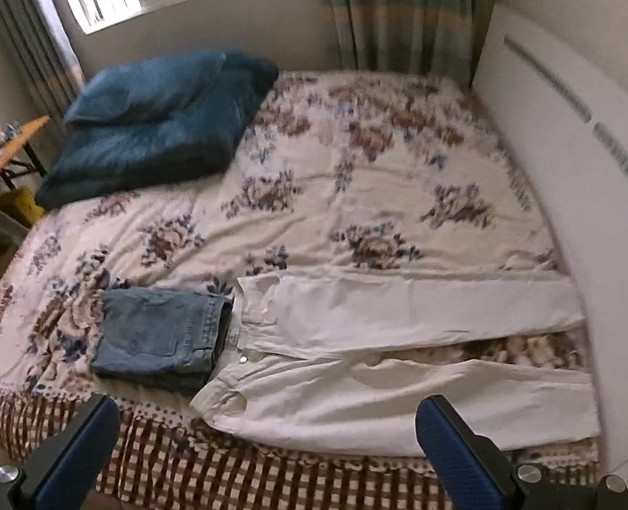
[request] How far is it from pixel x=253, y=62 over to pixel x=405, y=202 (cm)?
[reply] It's about 96.2 cm.
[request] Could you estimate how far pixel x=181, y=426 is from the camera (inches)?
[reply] Pixel x=181, y=426 sits about 23.4 in away.
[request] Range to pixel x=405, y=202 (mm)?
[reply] I'd say 963 mm.
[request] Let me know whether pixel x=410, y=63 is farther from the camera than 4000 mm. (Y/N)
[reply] N.
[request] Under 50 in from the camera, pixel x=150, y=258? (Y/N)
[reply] Y.
